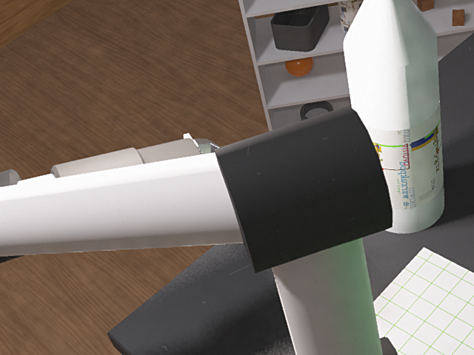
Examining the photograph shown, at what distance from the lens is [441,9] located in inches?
89.44

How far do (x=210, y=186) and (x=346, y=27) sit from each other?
181.2 centimetres

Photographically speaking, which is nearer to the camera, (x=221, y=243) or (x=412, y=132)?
(x=221, y=243)

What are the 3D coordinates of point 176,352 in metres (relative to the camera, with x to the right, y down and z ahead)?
(-0.063, 0.183, 0.902)

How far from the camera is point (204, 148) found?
0.839 m

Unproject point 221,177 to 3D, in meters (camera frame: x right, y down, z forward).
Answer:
(-0.009, 0.000, 0.505)

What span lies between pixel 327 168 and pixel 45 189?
0.874 ft

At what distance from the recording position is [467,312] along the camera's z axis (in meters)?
0.866

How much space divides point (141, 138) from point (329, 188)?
2208 mm

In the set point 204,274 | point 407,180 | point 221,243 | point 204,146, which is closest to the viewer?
point 221,243

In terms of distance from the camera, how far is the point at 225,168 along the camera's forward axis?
0.468 meters

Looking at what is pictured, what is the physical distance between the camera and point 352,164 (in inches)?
18.13

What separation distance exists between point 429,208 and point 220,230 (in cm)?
47.6

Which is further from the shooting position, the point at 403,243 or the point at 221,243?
the point at 403,243

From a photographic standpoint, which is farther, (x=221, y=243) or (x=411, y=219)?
(x=411, y=219)

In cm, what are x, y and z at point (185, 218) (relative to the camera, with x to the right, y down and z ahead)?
(-3.1, 2.5, 52.7)

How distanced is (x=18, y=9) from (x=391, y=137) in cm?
255.7

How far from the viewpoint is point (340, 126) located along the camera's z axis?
0.473 meters

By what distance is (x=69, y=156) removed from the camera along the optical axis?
2.647m

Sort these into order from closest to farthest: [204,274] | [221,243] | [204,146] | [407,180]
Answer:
[221,243] → [204,146] → [407,180] → [204,274]

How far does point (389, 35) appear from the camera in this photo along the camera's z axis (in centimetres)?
78.6

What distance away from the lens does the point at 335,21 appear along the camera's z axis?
232.6 cm

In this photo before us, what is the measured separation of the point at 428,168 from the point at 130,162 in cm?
31.9
